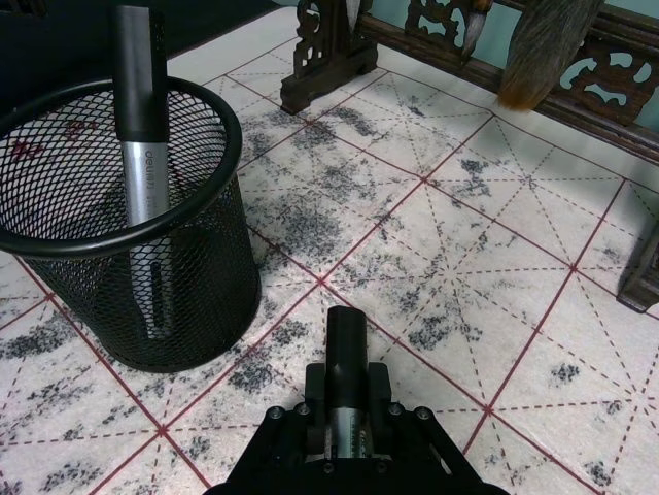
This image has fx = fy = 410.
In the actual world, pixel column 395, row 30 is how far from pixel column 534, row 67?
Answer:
about 4.1in
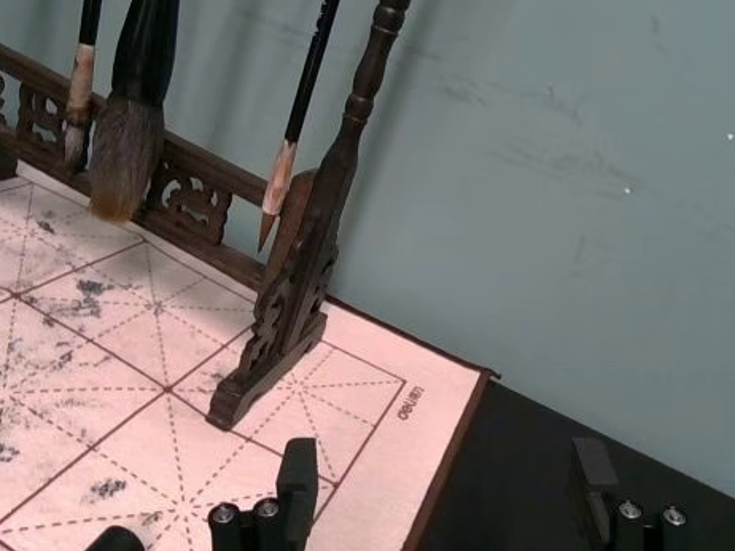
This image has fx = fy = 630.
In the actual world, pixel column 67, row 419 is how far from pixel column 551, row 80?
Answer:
about 12.0in
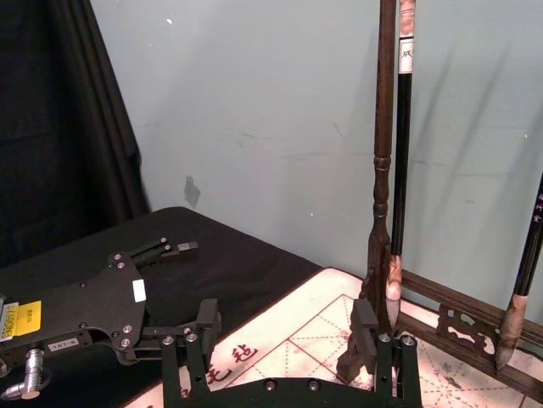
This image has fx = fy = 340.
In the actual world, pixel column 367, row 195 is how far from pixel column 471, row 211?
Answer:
about 4.5in
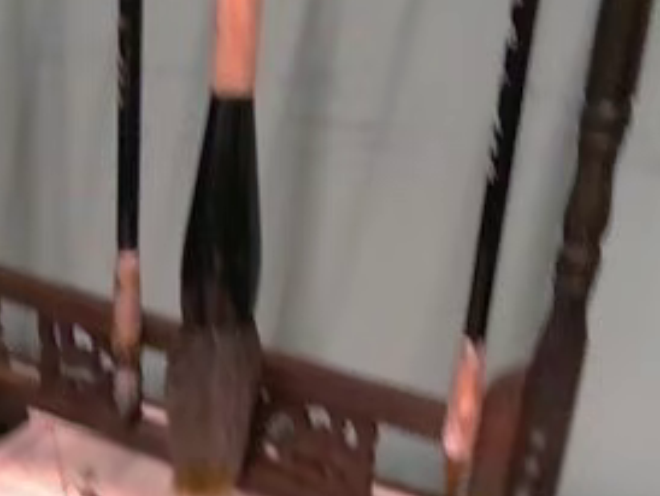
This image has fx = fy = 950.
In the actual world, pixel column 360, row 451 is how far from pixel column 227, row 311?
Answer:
about 2.6in
